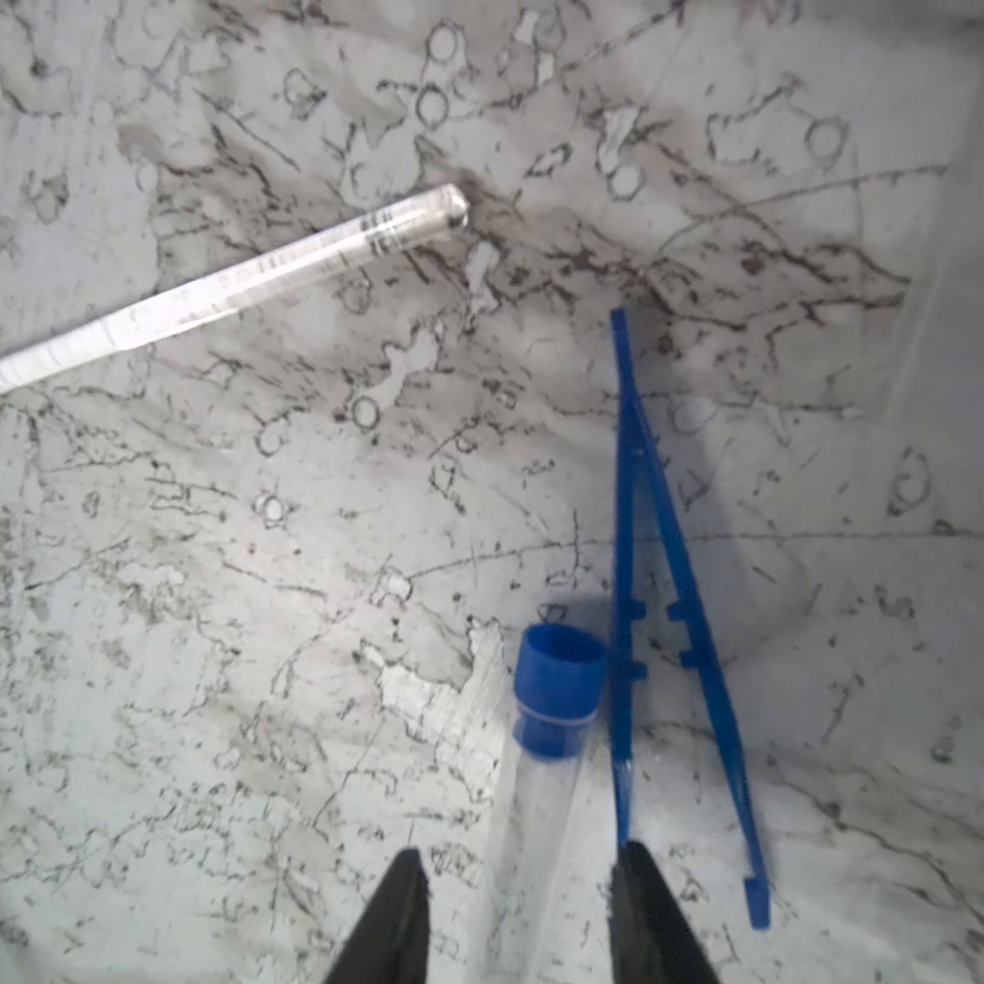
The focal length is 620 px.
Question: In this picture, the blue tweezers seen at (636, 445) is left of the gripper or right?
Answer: right

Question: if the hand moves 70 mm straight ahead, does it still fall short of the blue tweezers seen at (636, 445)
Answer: no

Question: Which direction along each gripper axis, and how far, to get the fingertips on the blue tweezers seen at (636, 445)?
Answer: 23 mm to the right, 53 mm up and 37 mm forward

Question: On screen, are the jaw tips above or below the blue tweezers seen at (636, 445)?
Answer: below

